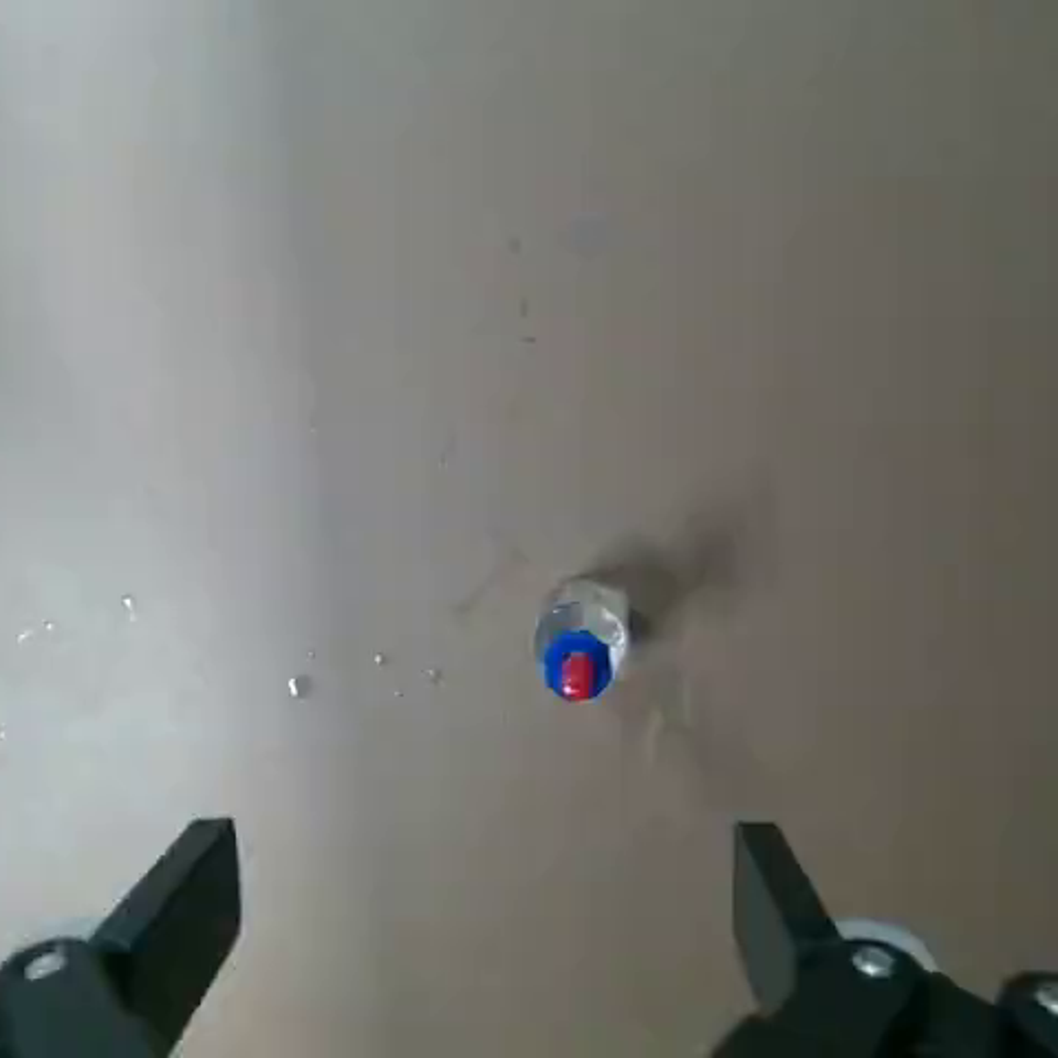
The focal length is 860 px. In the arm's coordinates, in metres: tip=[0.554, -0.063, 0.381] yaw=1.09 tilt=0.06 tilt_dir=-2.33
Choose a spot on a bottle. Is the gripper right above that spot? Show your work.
Bottle: at (583, 633)
Spot straight below the gripper: (564, 561)
Gap right in the picture ~ 0.012 m
Gap up in the picture ~ -0.023 m
Picture right, in the arm's axes = (cos(yaw), sin(yaw)) = (cos(1.09), sin(1.09)) = (0.462, 0.887)
Picture up, in the arm's axes = (-sin(yaw), cos(yaw)) = (-0.887, 0.462)
Move = gap right * picture right + gap up * picture up = 0.012 * (0.462, 0.887) + (-0.023) * (-0.887, 0.462) = (0.026, 0.000) m
Target = tip + move = (0.554, -0.063) + (0.026, 0.000) = (0.580, -0.063) m
Length of the move = sqrt(0.026**2 + 0.000**2) = 0.026 m
Lined up (within 0.02 m)? 0.026 >= 0.02, so no
